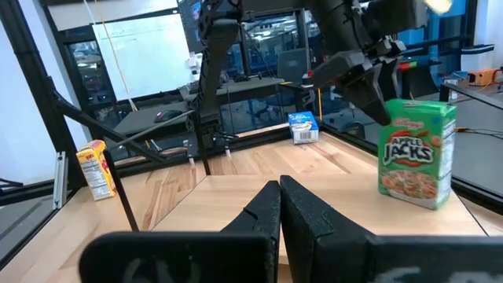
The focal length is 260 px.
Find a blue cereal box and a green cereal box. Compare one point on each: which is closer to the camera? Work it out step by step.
Blue cereal box: at (304, 130), depth ≈ 71.0 cm
Green cereal box: at (416, 138), depth ≈ 31.0 cm
Depths: 31.0 < 71.0
Answer: green cereal box
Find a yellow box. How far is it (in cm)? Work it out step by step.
Position in the image: (93, 164)
Edge pixels: (89, 143), (103, 198)
Size in pixels = sqrt((103 - 89)^2 + (198 - 143)^2) = 57 px
Actual size ≈ 12.9 cm
Depth = focal length * actual size / size in pixels = 260 * 12.9 / 57 = 58.8 cm
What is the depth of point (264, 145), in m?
0.767
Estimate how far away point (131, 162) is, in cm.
75.9
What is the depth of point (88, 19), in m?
3.050
